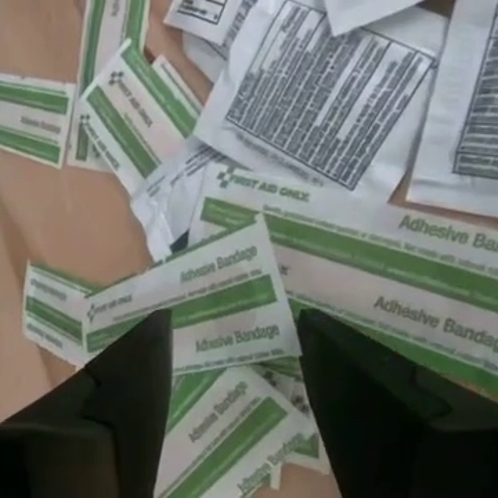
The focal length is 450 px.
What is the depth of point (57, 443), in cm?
4.0
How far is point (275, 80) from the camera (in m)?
0.120
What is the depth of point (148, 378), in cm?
7.5
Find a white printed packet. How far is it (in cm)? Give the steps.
Position in the image: (14, 109)
Endpoints: (8, 150), (20, 76)
Apparent size = √((20 − 8)² + (150 − 76)²) = 75 px
Real size ≈ 3.4 cm
Depth = focal length × real size ÷ apparent size = 450 × 3.4 ÷ 75 = 20.4 cm
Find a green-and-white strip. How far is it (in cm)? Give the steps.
Position in the image: (213, 282)
Endpoints: (168, 259), (200, 369)
Apparent size = √((200 − 168)² + (369 − 259)²) = 115 px
Real size ≈ 3.5 cm
Depth = focal length × real size ÷ apparent size = 450 × 3.5 ÷ 115 = 13.7 cm
